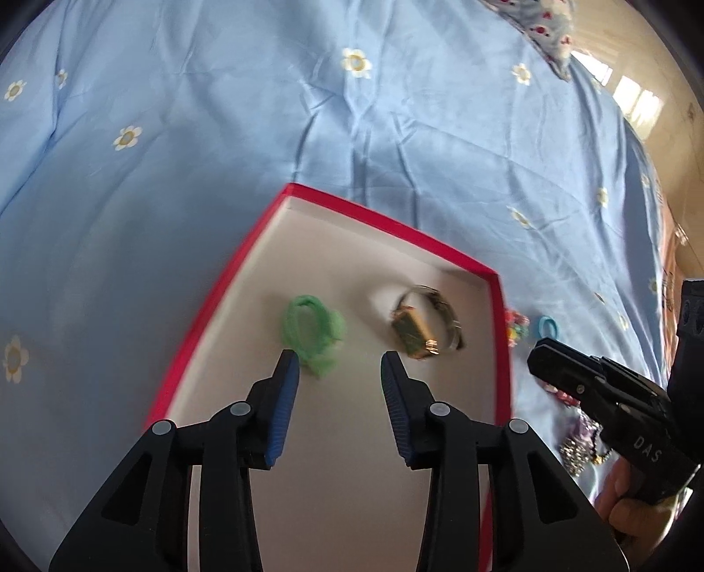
depth to pixel (448, 247) = 8.9 inches
pixel (203, 192) distance to camera = 9.3 inches
pixel (313, 268) depth (from camera) = 7.9 inches
